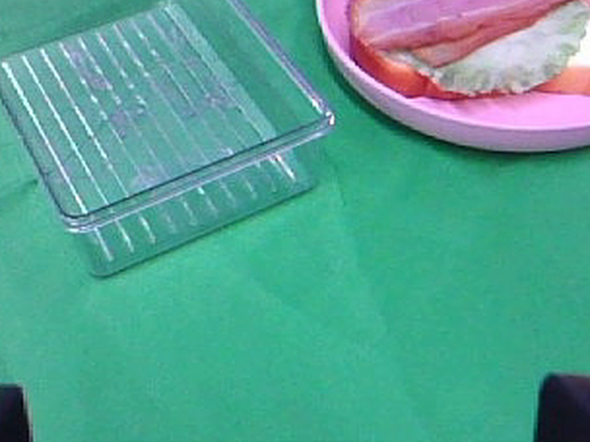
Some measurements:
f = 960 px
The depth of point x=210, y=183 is 43.2 centimeters.
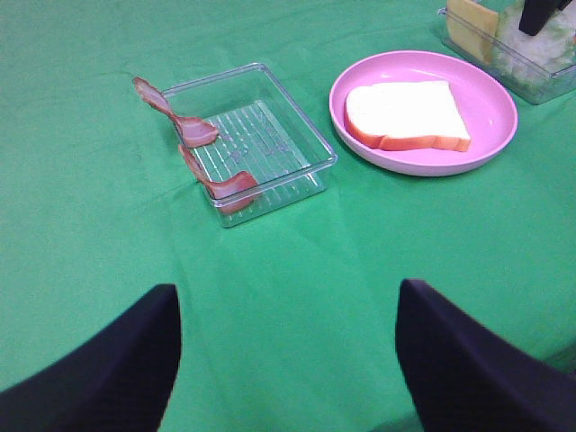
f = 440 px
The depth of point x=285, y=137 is 52.6 centimeters.
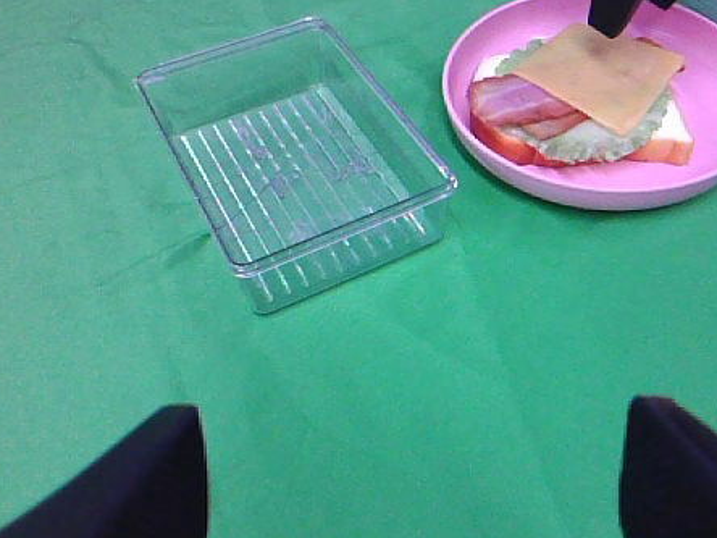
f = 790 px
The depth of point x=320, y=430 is 40.1 centimeters.
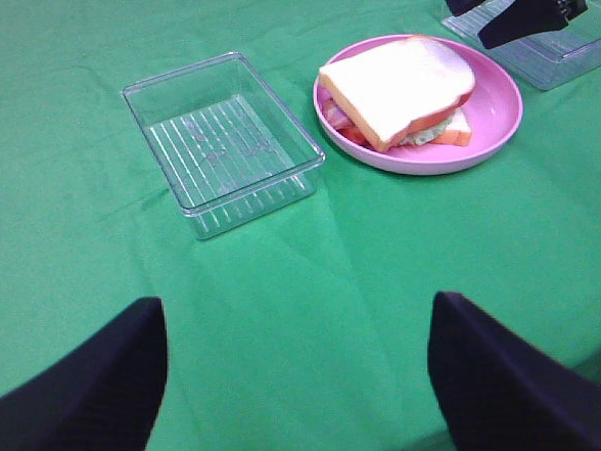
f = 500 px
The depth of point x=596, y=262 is 42.8 centimeters.
